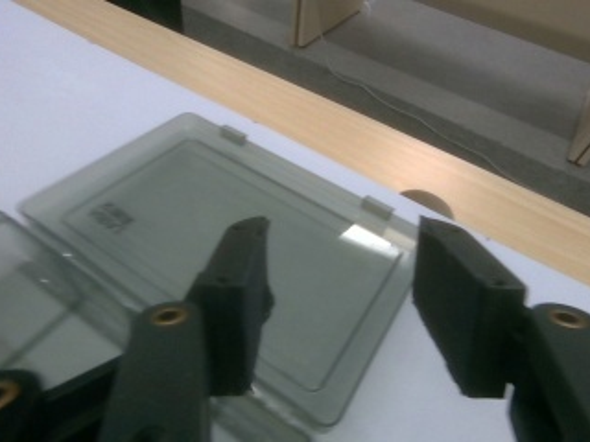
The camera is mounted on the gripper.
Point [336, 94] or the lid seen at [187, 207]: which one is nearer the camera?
The lid seen at [187, 207]
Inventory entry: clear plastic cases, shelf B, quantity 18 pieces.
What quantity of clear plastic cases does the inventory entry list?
18 pieces
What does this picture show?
An open, see-through plastic case lies on a white surface with a wood-coloured edge, with the dark fingers of a gripper in front of it.
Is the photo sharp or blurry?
It is rather soft and blurry, especially on the gripper fingers close to the camera.
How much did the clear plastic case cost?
The photo doesn't show what the case cost, so I can't tell.
